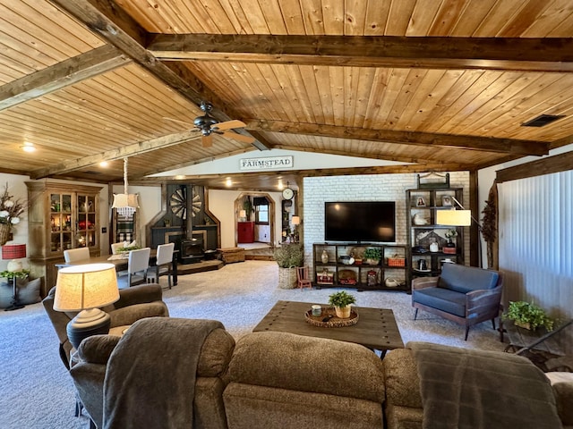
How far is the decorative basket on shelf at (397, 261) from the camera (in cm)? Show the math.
Edge pixels: (387, 262), (405, 262)
True span ~ 36.4 cm
Span in pixels = 405 - 387 = 18 px
Focal length ~ 280 px
Depth = focal length * true span / span in pixels = 280 * 36.4 / 18 = 566.2 cm
